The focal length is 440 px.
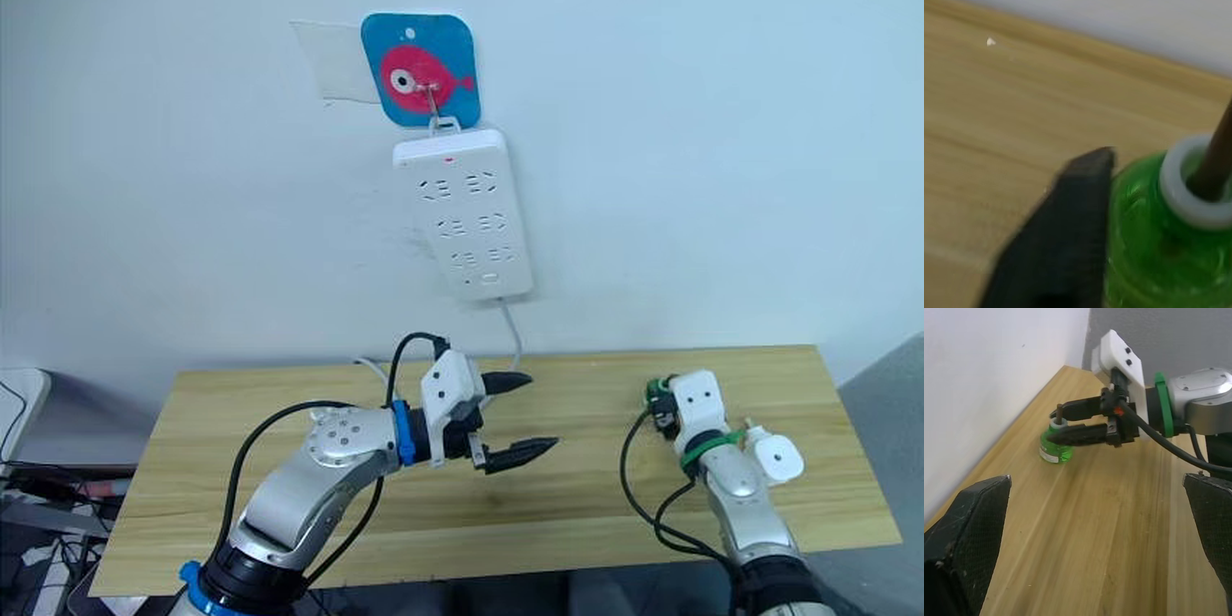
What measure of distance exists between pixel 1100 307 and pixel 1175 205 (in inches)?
0.91

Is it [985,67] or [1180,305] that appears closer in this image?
[1180,305]

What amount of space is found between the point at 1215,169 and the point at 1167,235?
18mm

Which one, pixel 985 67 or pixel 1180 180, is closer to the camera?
pixel 1180 180

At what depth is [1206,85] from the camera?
162 millimetres

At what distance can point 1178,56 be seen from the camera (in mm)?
168

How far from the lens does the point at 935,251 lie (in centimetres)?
12.4

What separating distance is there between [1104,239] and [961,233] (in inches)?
2.51

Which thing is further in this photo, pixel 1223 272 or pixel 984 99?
pixel 984 99

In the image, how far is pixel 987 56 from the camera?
0.162 metres

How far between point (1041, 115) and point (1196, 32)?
0.067 meters

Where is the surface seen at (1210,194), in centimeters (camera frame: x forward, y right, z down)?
(8.4, 2.6, 0.8)

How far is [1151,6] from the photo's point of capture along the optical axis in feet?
0.511

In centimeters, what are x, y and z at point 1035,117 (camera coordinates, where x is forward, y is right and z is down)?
(14.8, -1.4, -1.2)

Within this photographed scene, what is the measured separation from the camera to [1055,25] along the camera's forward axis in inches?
6.90

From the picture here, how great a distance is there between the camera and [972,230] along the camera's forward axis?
0.417ft

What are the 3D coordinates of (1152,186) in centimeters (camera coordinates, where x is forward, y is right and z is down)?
(9.1, 1.6, 0.7)

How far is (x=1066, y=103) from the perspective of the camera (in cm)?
15.2

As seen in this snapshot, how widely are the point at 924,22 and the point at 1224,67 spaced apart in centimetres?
11.6

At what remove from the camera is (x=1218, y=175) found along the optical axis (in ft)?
0.265

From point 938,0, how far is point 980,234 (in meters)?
0.102
